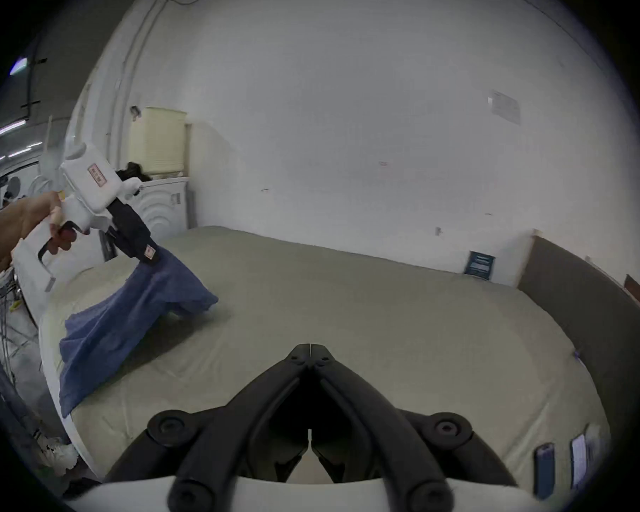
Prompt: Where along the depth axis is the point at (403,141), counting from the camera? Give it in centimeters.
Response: around 80.9 centimeters

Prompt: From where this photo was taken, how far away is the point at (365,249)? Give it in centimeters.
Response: around 103.4 centimeters

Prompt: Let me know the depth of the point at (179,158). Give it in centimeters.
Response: around 105.3 centimeters

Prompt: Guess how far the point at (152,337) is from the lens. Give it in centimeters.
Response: around 32.5 centimeters

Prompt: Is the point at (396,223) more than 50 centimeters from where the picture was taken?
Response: yes

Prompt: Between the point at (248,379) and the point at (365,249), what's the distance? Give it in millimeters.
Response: around 859 millimeters

